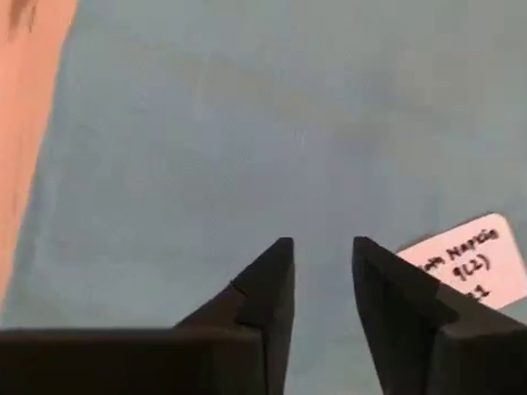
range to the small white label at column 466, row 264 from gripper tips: 7 centimeters
